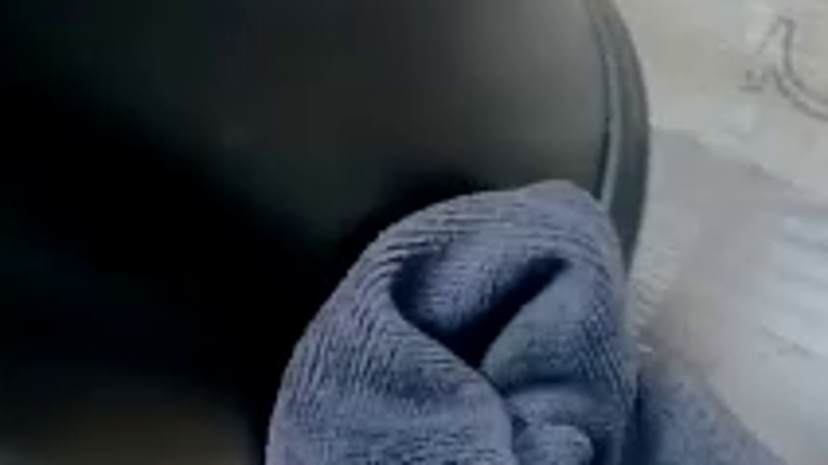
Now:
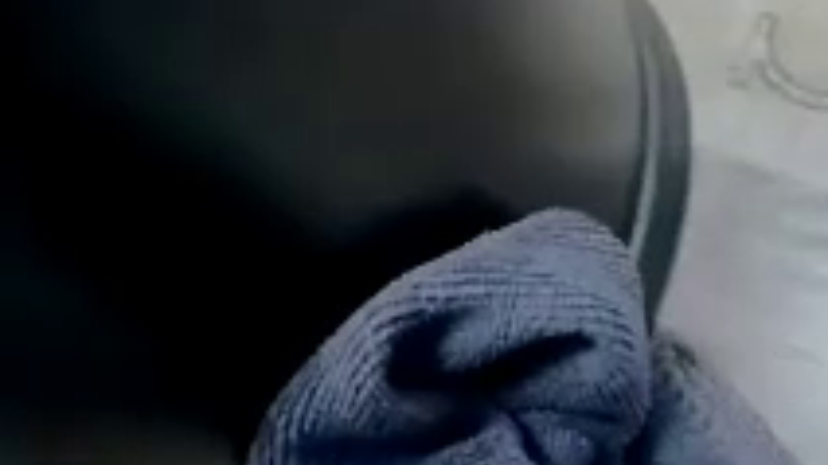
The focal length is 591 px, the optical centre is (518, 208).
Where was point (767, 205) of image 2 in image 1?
[773, 209]
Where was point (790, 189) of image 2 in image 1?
[794, 197]
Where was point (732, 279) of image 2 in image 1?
[737, 279]
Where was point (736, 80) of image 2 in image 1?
[750, 84]
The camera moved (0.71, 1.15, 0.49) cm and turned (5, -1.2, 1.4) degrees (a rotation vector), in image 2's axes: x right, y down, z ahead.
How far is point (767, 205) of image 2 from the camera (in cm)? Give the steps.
Match in image 1: (773, 209)
Lens distortion: too large to triangulate
Estimated depth ≈ 12.7 cm
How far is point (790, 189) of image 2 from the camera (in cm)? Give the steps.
Match in image 1: (794, 197)
Lens distortion: too large to triangulate
Estimated depth ≈ 12.5 cm
